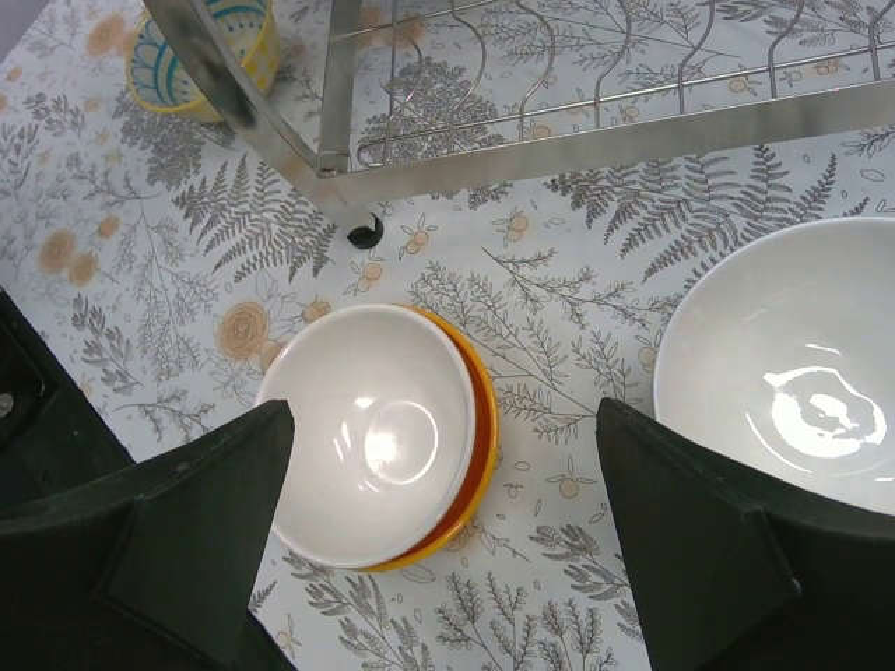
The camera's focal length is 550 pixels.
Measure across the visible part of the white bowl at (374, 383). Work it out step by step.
Real span ≈ 11.4 cm
Edges: (352, 308), (386, 559)
Span in the image = √((386 - 352)² + (559 - 308)²) = 253 px
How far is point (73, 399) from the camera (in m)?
0.400
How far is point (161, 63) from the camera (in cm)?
40.3
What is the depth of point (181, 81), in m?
0.410
